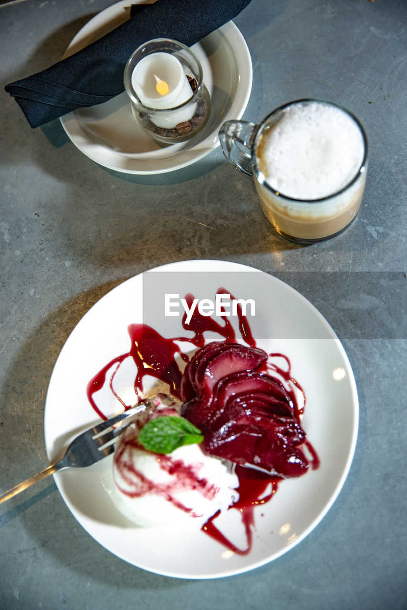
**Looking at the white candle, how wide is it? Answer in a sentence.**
The white candle is approximately 3.6 centimetres in width.

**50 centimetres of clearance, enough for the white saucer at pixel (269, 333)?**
Yep.

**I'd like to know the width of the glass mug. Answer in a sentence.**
The estimated width of the glass mug is 7.9 centimetres.

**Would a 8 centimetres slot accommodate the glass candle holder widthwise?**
Yep.

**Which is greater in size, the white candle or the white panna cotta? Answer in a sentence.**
Of the white candle and the white panna cotta, the object with the longer maximum extent is the white panna cotta.

